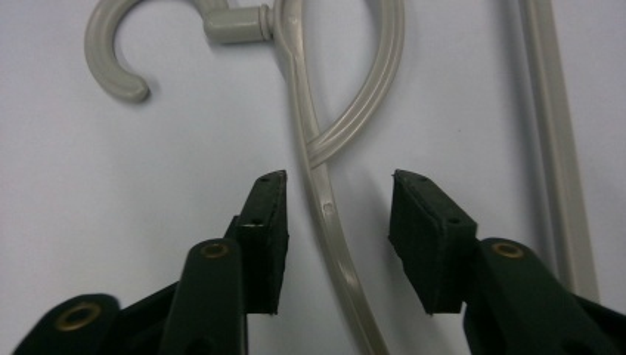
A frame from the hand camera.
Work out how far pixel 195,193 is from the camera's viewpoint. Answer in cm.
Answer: 12.7 cm.
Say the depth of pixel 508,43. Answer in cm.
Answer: 13.4 cm.
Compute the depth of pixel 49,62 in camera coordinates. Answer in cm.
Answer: 14.2 cm.
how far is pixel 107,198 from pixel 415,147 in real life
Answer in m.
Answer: 0.125 m.
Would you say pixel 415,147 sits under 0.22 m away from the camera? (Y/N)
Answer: Y.
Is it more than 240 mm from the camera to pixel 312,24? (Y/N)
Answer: N.
